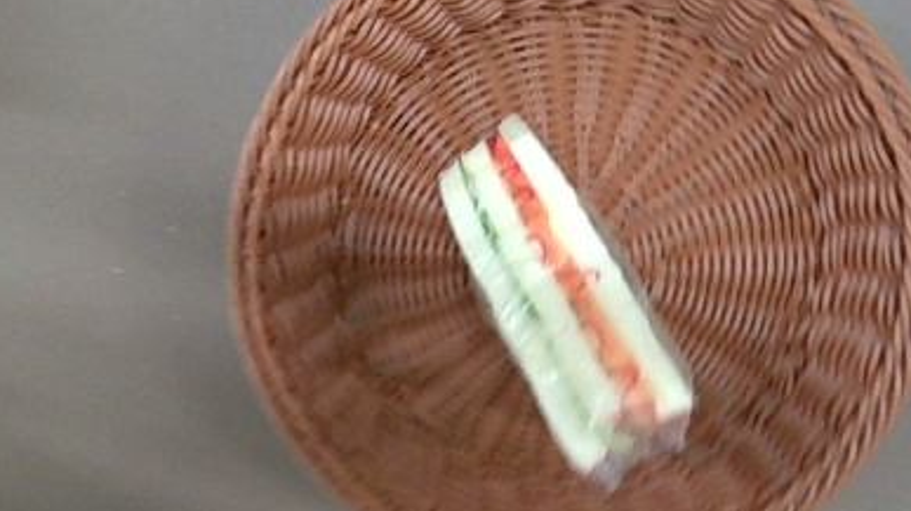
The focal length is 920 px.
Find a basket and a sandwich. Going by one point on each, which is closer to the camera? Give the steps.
Basket: pixel (330, 328), depth ≈ 42.6 cm
Sandwich: pixel (563, 297), depth ≈ 33.9 cm
Depths: 33.9 < 42.6
Answer: sandwich
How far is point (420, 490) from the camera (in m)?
0.42
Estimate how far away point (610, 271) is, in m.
0.34
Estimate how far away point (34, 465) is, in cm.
47.5
